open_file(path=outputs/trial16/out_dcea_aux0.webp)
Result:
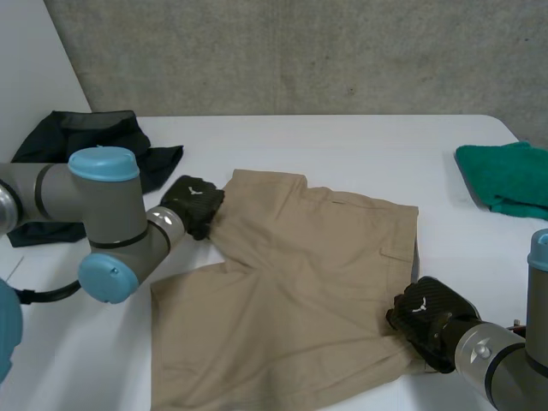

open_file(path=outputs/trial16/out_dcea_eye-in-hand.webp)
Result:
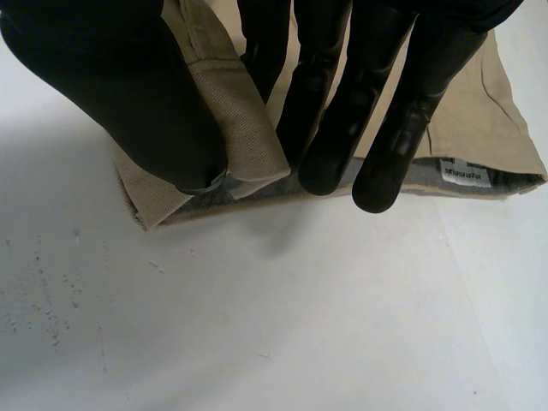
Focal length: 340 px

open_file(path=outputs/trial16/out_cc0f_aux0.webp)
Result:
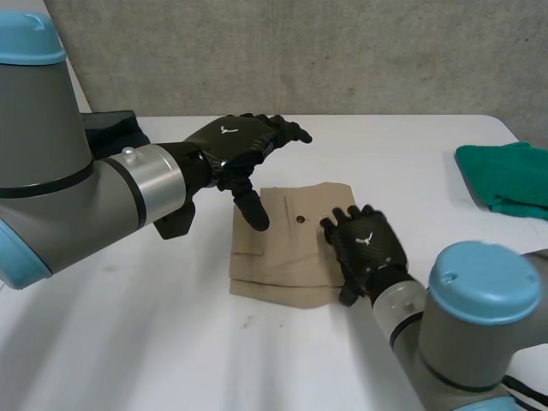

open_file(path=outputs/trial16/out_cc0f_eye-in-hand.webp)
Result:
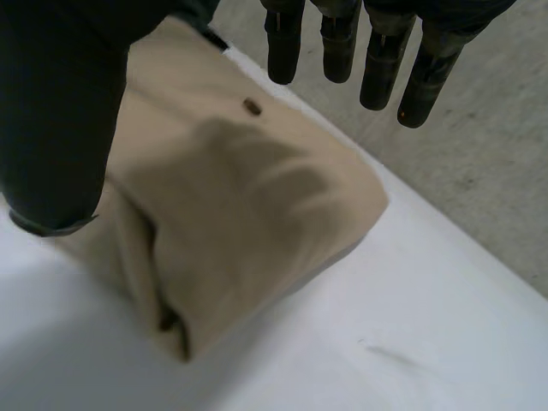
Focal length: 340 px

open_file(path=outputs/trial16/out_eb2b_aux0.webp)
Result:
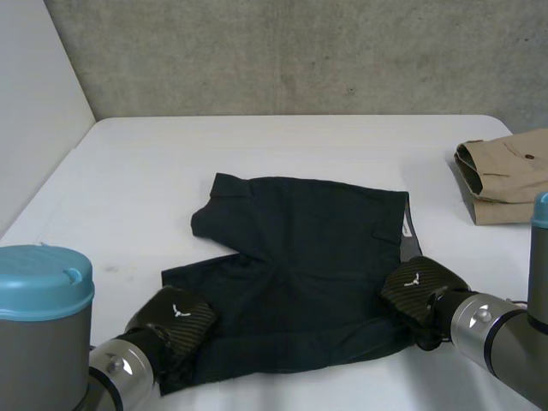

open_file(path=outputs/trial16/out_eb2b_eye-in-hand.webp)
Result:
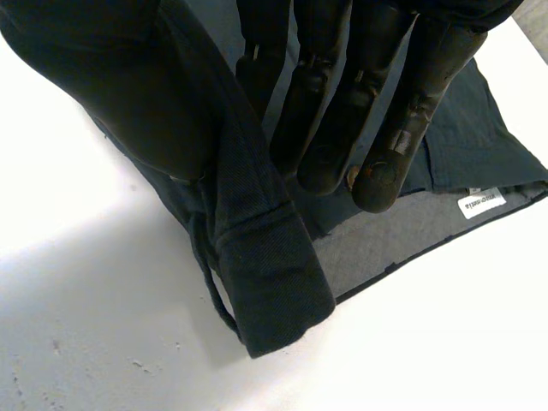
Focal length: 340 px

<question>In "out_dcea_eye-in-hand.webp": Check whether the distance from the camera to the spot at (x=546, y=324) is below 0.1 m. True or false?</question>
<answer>False.</answer>
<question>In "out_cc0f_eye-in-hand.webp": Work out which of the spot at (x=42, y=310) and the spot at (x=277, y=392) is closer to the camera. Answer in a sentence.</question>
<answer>It looks like the spot at (x=42, y=310) is nearer.</answer>
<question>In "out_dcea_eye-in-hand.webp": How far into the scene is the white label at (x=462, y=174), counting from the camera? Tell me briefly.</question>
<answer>About 0.274 m.</answer>
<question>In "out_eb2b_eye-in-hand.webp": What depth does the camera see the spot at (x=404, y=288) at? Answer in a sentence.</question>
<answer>The camera is 0.217 m from the spot at (x=404, y=288).</answer>
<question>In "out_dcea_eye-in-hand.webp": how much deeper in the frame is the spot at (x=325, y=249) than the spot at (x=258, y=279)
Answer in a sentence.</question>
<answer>That's about 0.025 m.</answer>
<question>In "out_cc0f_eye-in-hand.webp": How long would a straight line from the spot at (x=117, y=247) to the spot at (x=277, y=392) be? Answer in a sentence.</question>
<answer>I get 0.099 m.</answer>
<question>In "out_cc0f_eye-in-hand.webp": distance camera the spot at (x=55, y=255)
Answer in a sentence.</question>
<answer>It's about 0.142 m away.</answer>
